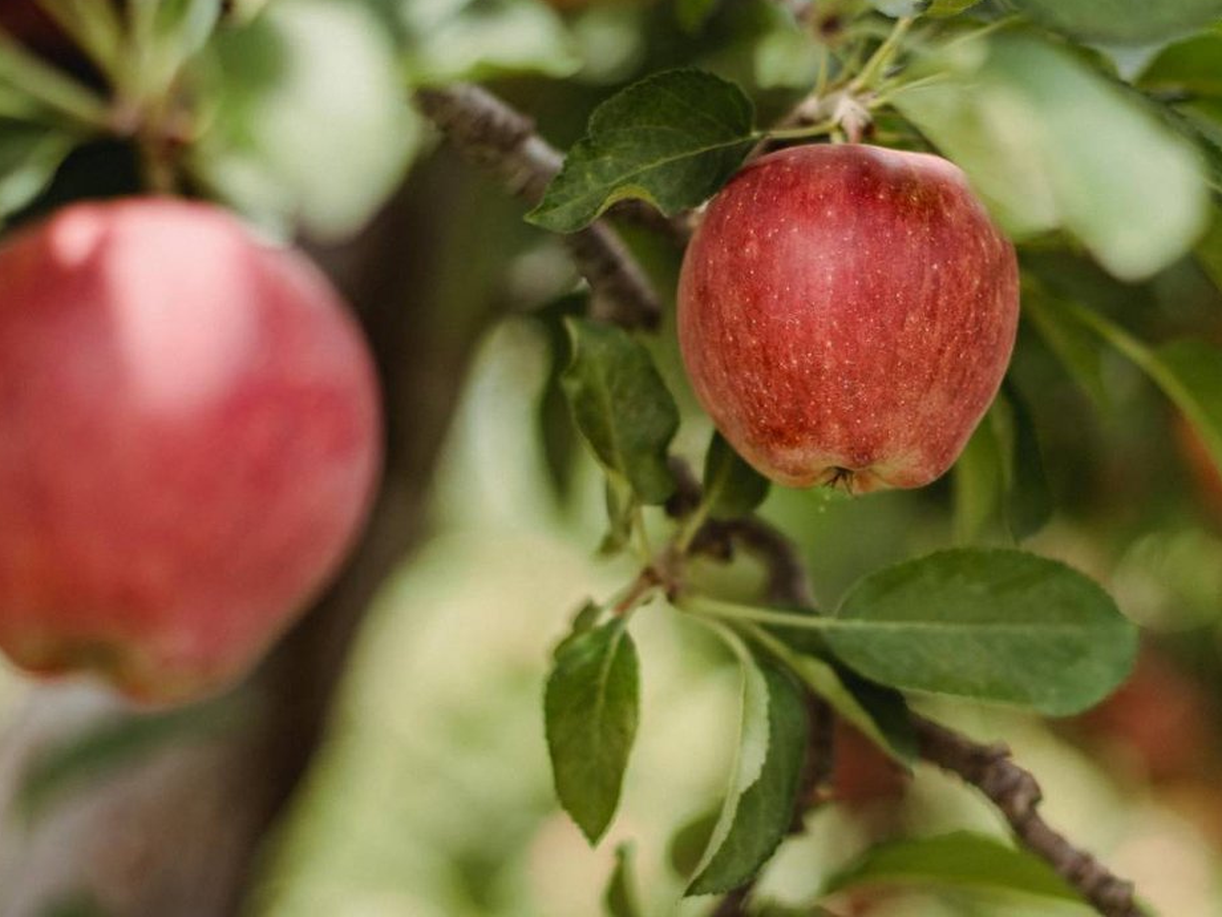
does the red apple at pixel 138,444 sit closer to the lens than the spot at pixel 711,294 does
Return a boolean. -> false
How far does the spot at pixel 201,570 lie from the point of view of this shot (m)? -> The camera is 0.347m from the spot at pixel 201,570.
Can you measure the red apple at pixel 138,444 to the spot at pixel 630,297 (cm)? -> approx 7.9cm
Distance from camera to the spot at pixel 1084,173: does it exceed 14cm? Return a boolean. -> true
